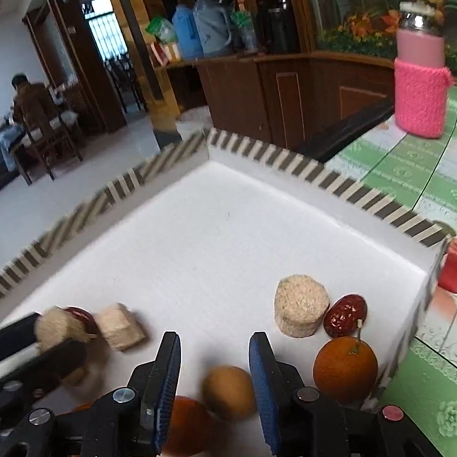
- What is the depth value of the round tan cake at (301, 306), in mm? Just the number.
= 140
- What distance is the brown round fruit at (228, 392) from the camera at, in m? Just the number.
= 0.120
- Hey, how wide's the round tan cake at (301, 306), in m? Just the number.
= 0.028
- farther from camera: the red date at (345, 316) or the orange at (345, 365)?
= red date
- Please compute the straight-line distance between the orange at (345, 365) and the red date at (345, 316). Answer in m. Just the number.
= 0.035
